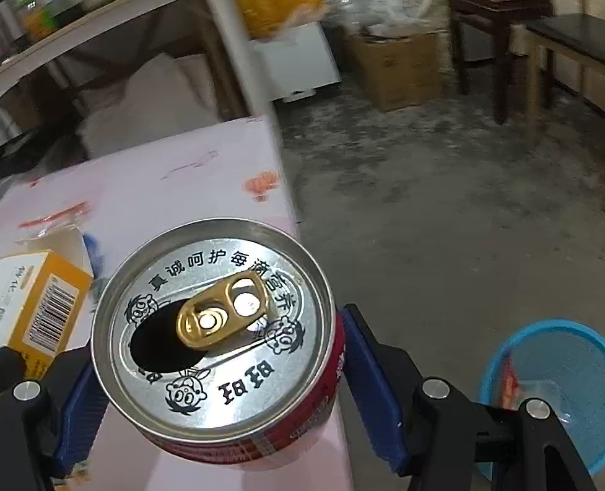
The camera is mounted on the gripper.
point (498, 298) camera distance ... 0.767 meters
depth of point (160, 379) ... 0.081 meters
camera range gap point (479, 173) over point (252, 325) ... 0.958 meters
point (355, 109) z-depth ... 1.472 meters
